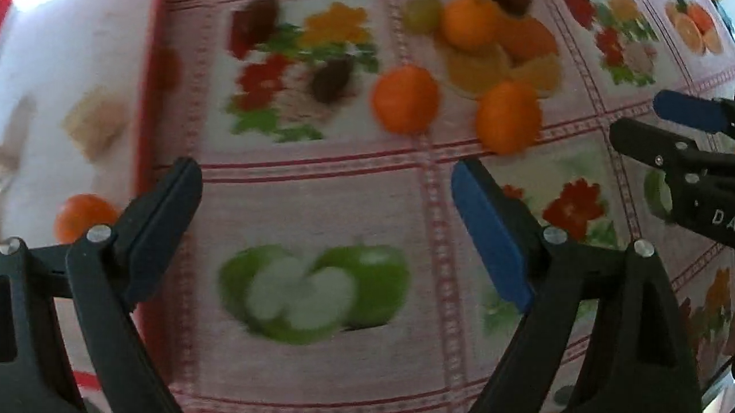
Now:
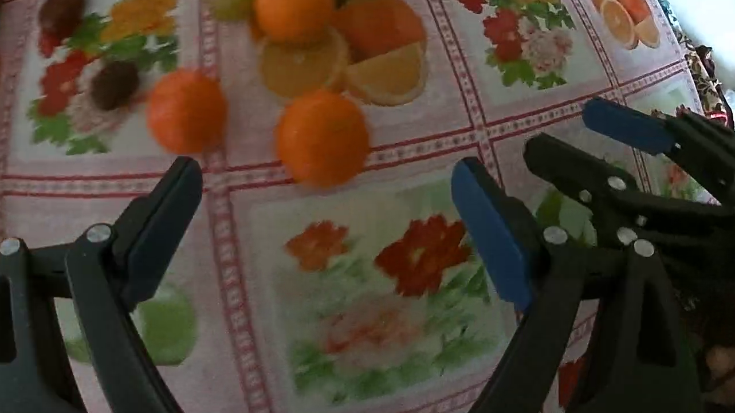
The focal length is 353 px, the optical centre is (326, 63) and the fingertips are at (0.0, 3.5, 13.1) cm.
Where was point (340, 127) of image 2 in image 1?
[526, 109]
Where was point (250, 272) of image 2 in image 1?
[454, 230]
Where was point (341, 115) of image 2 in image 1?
[524, 98]
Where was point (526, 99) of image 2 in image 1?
[630, 94]
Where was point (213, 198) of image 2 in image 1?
[423, 171]
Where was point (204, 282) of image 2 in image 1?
[416, 242]
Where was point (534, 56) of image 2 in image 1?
[631, 62]
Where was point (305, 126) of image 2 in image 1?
[501, 109]
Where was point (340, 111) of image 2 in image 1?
[524, 96]
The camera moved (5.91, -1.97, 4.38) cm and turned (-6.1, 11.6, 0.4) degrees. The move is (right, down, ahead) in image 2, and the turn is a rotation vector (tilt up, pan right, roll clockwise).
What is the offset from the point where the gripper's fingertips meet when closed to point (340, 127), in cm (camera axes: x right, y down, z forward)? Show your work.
In image 1: (526, 109)
Lens distortion: too large to triangulate
Estimated depth ≈ 12.4 cm
Right of the camera = (x − centre x) × depth / focal length = (340 − 326) × 12.4 / 353 = 0.5 cm
Down from the camera = (y − centre y) × depth / focal length = (127 − 63) × 12.4 / 353 = 2.2 cm
From the fingertips = (right, down, depth) − fingertips = (0.5, 2.2, 12.4) − (0.0, 3.5, 13.1) = (0.5, -1.3, -0.7) cm
Between the fingers? maybe
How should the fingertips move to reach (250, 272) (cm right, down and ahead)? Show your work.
In image 1: (454, 230)
Lens distortion: too large to triangulate
Estimated depth ≈ 11.8 cm
Right of the camera ≈ -3.0 cm
Down from the camera ≈ 8.1 cm
From the fingertips = (right, down, depth) − fingertips = (-3.0, 8.1, 11.8) − (0.0, 3.5, 13.1) = (-3.0, 4.6, -1.3) cm
Between the fingers? no
